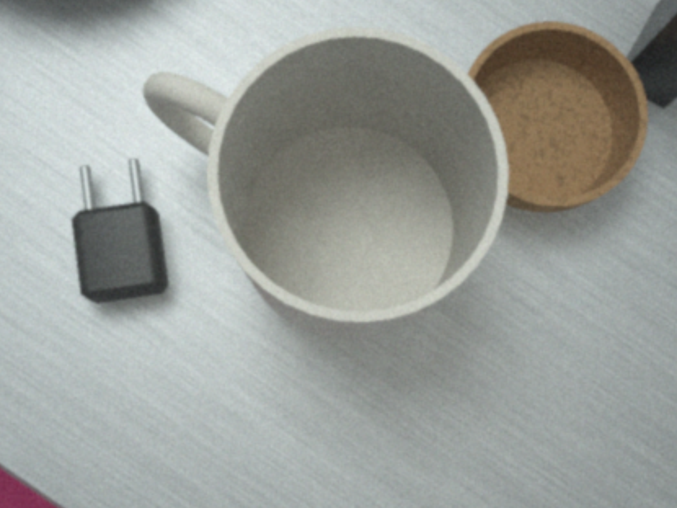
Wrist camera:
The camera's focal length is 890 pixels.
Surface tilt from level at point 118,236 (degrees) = 0
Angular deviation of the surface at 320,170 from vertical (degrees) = 90
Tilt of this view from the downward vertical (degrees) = 9
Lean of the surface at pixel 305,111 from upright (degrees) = 0
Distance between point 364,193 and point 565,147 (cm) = 8
